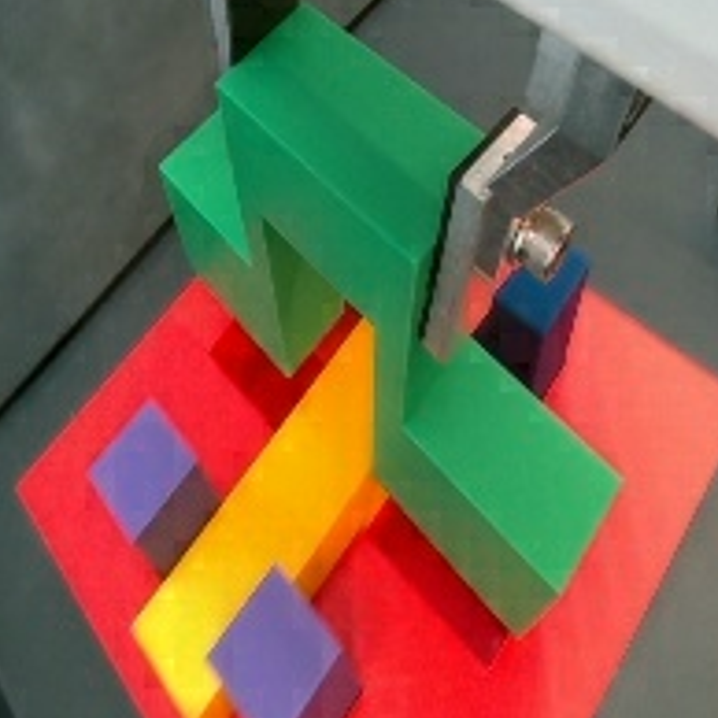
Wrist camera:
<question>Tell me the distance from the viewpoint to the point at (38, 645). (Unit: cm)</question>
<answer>Around 28.8 cm.</answer>
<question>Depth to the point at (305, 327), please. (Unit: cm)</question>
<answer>Looks like 22.1 cm.</answer>
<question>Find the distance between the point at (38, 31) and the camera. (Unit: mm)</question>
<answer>Roughly 341 mm from the viewpoint.</answer>
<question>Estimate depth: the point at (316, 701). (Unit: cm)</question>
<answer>Depth: 17.1 cm.</answer>
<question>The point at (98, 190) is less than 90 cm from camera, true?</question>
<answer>Yes.</answer>
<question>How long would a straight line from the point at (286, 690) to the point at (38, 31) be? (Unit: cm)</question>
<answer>Roughly 33.7 cm.</answer>
